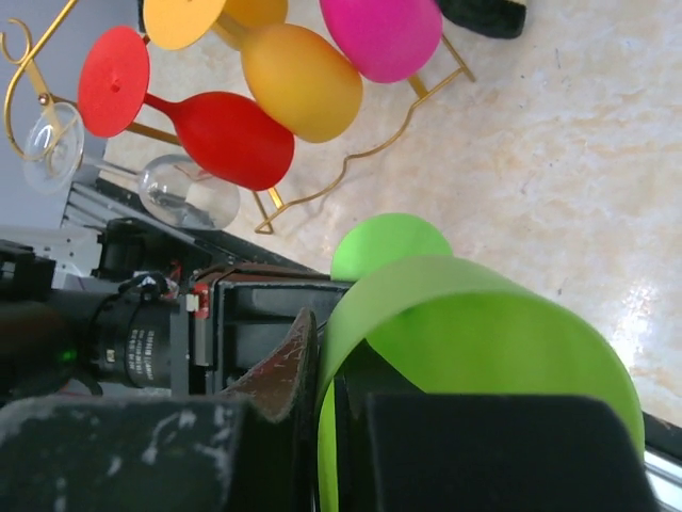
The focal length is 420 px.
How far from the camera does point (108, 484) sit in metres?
0.030

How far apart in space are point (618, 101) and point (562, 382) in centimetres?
43.1

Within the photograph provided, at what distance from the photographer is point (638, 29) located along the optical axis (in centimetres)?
43.0

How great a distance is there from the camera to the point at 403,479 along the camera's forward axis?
31mm

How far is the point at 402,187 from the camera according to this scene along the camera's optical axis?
539 millimetres

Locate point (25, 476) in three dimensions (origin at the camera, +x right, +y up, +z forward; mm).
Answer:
(-23, -16, 30)

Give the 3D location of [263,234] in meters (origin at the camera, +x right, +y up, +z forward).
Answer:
(-0.116, 0.038, 0.630)

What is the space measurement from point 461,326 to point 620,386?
0.207 ft

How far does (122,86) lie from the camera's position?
0.276 meters

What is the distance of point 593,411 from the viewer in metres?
0.034

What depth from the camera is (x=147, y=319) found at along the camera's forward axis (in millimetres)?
243

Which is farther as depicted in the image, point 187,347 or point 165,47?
point 165,47

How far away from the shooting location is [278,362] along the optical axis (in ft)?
0.309

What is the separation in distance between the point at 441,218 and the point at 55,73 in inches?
28.25

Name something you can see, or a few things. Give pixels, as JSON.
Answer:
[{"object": "gold wire rack", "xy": [374, 150]}]

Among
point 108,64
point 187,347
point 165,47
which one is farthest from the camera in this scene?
point 108,64

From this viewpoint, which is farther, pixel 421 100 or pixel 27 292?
pixel 421 100

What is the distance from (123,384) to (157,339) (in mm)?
39
